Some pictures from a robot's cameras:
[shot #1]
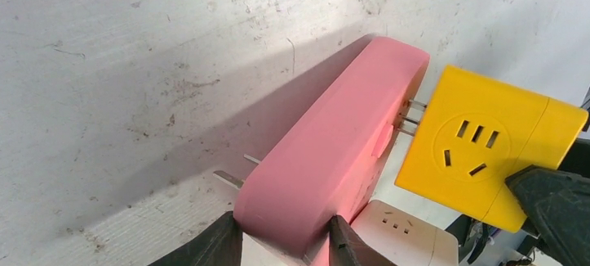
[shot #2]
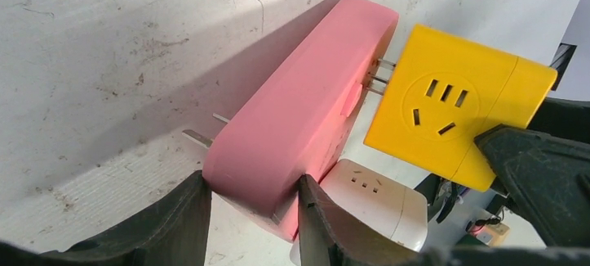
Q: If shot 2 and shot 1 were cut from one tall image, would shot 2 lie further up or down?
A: Down.
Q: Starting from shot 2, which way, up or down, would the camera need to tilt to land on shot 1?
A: Up.
